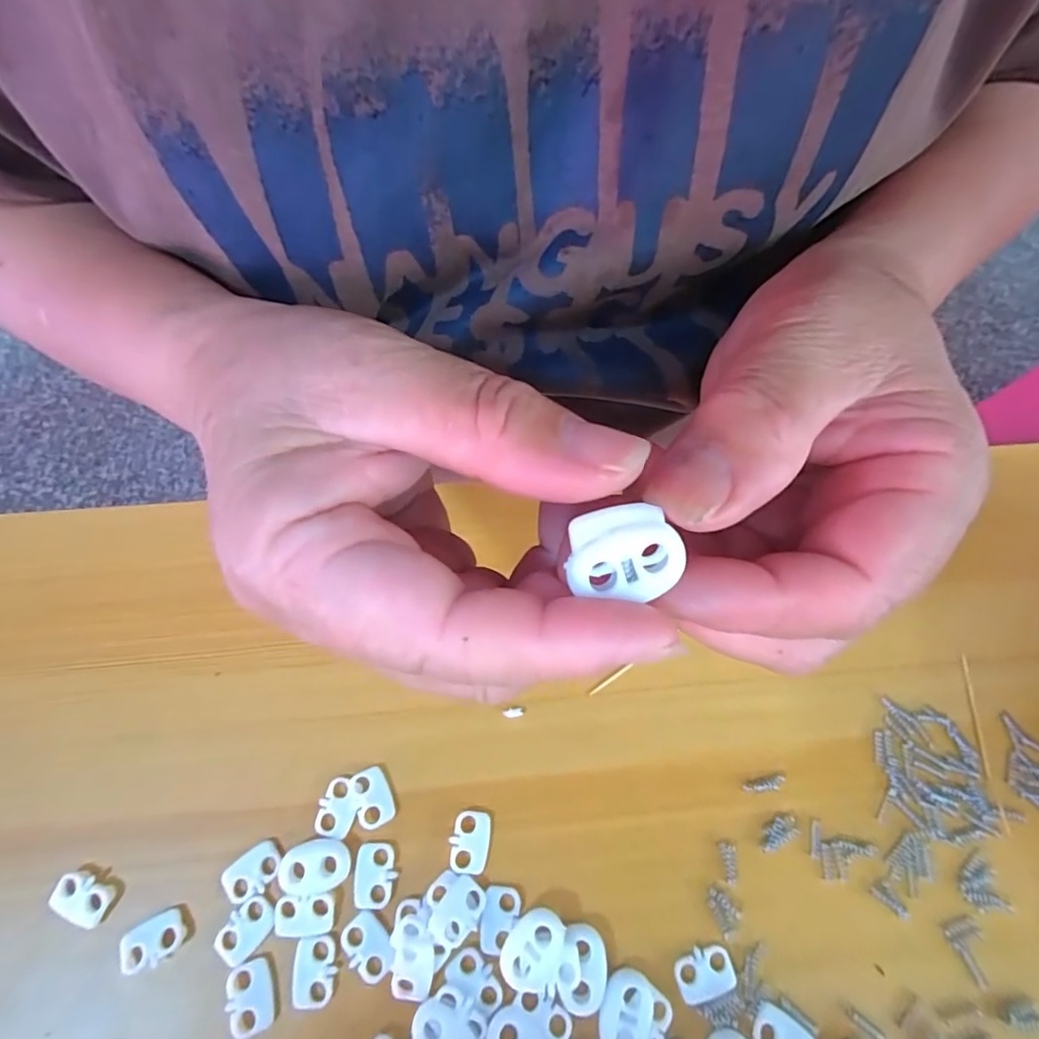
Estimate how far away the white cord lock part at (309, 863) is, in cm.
17.5
